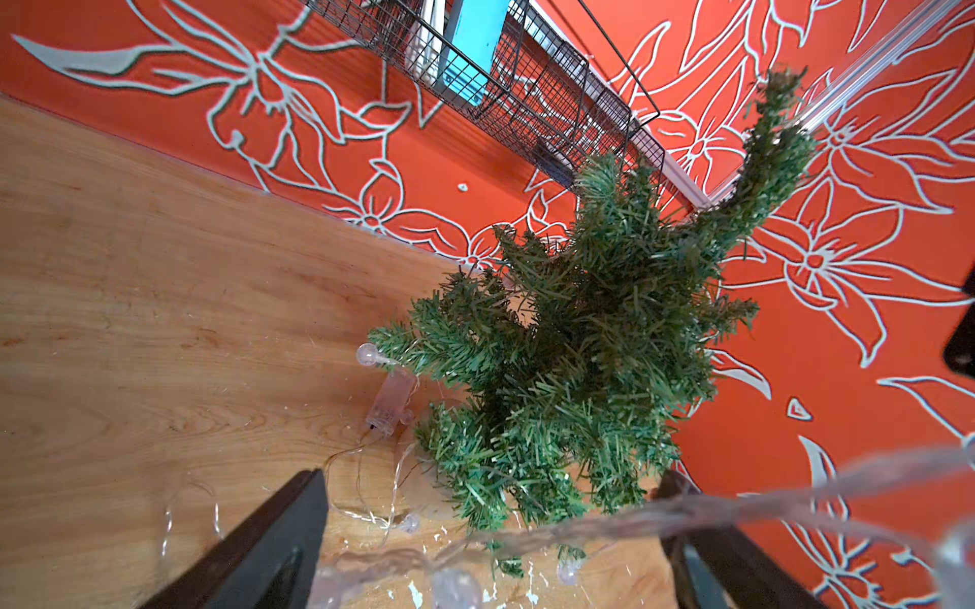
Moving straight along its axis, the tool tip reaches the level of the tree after 12.0 centimetres.
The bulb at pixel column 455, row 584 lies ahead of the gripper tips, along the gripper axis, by 11.5 centimetres.
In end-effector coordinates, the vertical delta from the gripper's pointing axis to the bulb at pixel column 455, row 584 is 29.9 centimetres down.
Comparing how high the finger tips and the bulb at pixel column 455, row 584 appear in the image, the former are higher.
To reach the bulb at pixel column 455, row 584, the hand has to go left.
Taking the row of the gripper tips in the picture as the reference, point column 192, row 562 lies below it.
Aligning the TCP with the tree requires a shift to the right.
